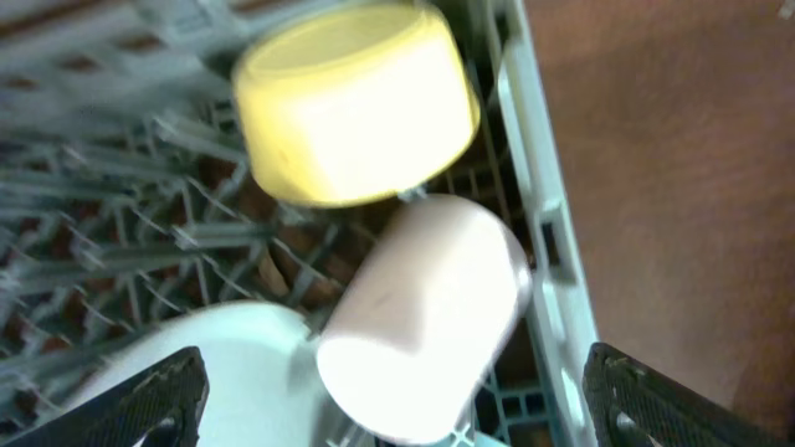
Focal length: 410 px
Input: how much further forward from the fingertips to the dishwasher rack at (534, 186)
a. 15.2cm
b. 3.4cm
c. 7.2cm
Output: c
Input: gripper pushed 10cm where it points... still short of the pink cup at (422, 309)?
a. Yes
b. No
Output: b
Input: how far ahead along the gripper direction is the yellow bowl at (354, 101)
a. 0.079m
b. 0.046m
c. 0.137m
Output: a
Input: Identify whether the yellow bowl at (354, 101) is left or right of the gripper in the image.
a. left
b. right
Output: a
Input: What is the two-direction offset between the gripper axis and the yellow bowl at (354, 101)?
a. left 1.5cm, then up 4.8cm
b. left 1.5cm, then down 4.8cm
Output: a
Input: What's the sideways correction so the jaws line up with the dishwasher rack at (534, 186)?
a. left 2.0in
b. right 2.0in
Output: b
